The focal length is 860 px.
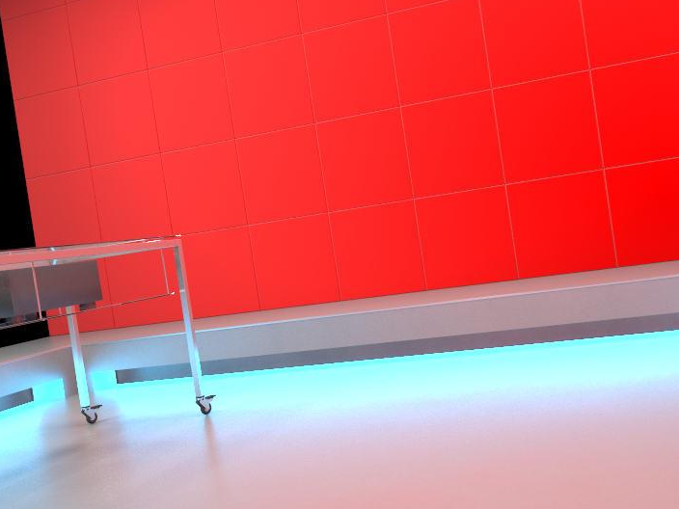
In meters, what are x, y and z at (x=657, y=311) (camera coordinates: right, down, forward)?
(1.29, 0.23, 3.41)

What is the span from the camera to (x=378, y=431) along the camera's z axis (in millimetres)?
2556

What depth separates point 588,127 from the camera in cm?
423

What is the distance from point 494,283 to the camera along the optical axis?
4366mm

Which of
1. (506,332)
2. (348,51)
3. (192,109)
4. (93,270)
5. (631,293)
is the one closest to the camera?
(93,270)

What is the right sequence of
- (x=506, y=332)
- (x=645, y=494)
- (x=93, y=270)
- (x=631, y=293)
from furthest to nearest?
(x=506, y=332) → (x=631, y=293) → (x=93, y=270) → (x=645, y=494)

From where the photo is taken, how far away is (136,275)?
524cm

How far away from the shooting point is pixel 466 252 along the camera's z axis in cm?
450

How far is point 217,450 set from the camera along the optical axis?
2636 millimetres

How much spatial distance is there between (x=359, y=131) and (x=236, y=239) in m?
0.97

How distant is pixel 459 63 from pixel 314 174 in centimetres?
100

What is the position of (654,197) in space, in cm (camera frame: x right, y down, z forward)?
(155, -28, 414)

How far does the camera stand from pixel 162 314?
17.0 feet

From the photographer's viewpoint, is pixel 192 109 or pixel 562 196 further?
pixel 192 109

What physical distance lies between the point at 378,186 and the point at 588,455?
283 centimetres

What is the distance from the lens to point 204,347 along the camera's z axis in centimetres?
418

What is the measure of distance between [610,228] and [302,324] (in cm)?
161

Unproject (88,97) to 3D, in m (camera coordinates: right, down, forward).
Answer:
(-1.52, -0.95, 5.28)

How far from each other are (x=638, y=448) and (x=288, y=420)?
1.30m

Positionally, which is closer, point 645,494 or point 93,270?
point 645,494

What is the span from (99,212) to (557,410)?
3600mm

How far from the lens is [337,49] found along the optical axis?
15.4 feet
